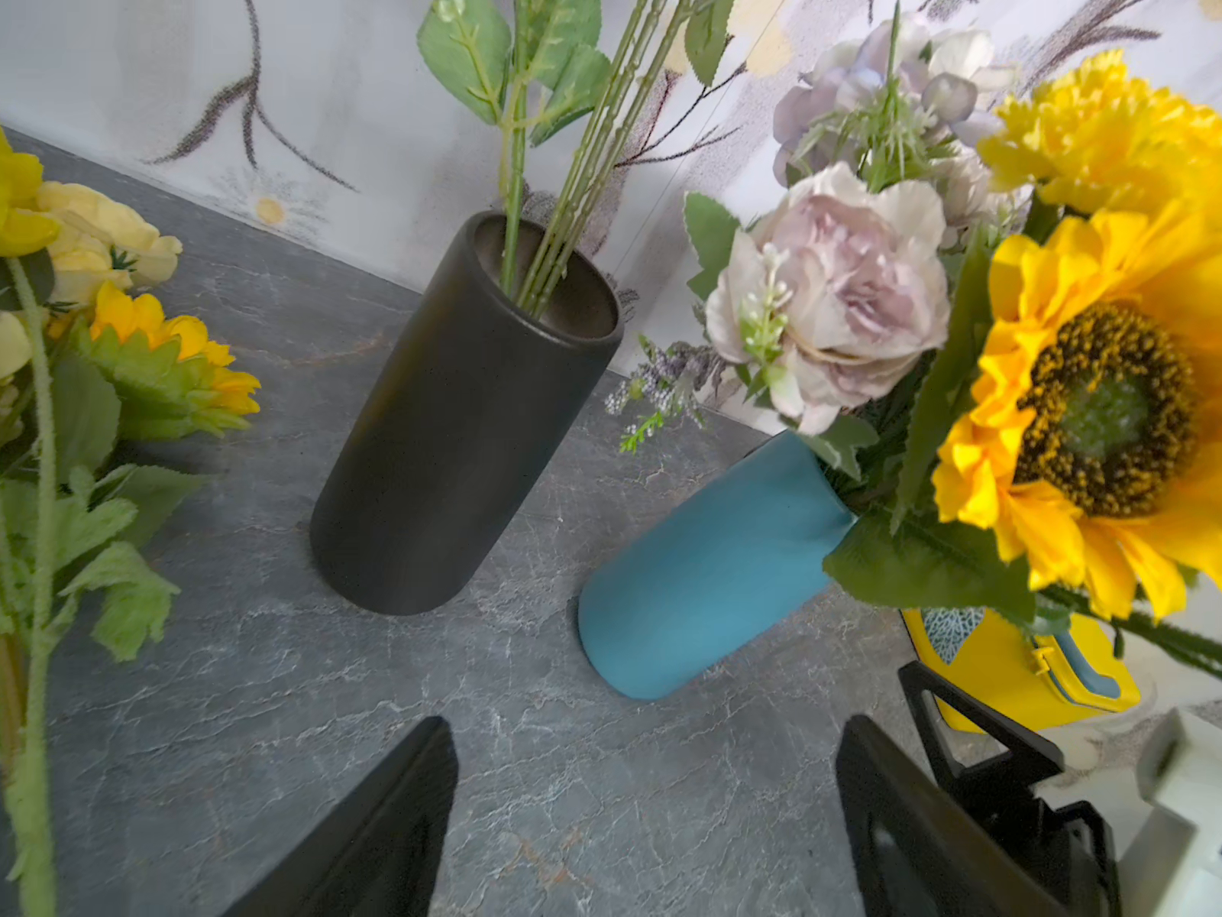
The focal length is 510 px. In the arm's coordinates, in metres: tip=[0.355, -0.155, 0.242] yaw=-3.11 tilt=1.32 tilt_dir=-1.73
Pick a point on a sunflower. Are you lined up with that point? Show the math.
Sunflower: at (1160, 425)
Where the gripper would land if lowered straight down: (340, 895)
Offset right in the image ≈ 0.088 m
Offset up in the image ≈ 0.058 m
Image right, in the arm's axes = (cos(yaw), sin(yaw)) = (cos(-3.11), sin(-3.11)) = (-1.000, -0.032)
Image up, in the arm's axes = (-sin(yaw), cos(yaw)) = (0.032, -1.000)
Move = offset right × image right + offset up × image up = 0.088 × (-1.000, -0.032) + 0.058 × (0.032, -1.000) = (-0.086, -0.061) m
Target = tip + move = (0.355, -0.155) + (-0.086, -0.061) = (0.269, -0.216) m
Length of the move = √((-0.086)² + (-0.061)²) = 0.105 m
Lined up (within 0.02 m)? 0.105 ≥ 0.02, so no
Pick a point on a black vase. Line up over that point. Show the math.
Black vase: at (488, 377)
Where the gripper would land if lowered straight down: (340, 895)
Offset right in the image ≈ -0.038 m (as if seen from straight overhead; perspective puts the point's pixel right of the landing spot)
Offset up in the image ≈ 0.122 m
Image right, in the arm's axes = (cos(yaw), sin(yaw)) = (cos(-3.11), sin(-3.11)) = (-1.000, -0.032)
Image up, in the arm's axes = (-sin(yaw), cos(yaw)) = (0.032, -1.000)
Move = offset right × image right + offset up × image up = -0.038 × (-1.000, -0.032) + 0.122 × (0.032, -1.000) = (0.042, -0.121) m
Target = tip + move = (0.355, -0.155) + (0.042, -0.121) = (0.397, -0.276) m
Length of the move = √(0.042² + (-0.121)²) = 0.128 m
Already lined up (within 0.02 m)? 0.128 ≥ 0.02, so no
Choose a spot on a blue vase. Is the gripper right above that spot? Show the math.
Blue vase: at (722, 568)
Where the gripper would land if lowered straight down: (340, 895)
Offset right in the image ≈ 0.115 m
Offset up in the image ≈ 0.124 m
Image right, in the arm's axes = (cos(yaw), sin(yaw)) = (cos(-3.11), sin(-3.11)) = (-1.000, -0.032)
Image up, in the arm's axes = (-sin(yaw), cos(yaw)) = (0.032, -1.000)
Move = offset right × image right + offset up × image up = 0.115 × (-1.000, -0.032) + 0.124 × (0.032, -1.000) = (-0.111, -0.128) m
Target = tip + move = (0.355, -0.155) + (-0.111, -0.128) = (0.244, -0.283) m
Length of the move = √((-0.111)² + (-0.128)²) = 0.169 m
Lined up (within 0.02 m)? 0.169 ≥ 0.02, so no
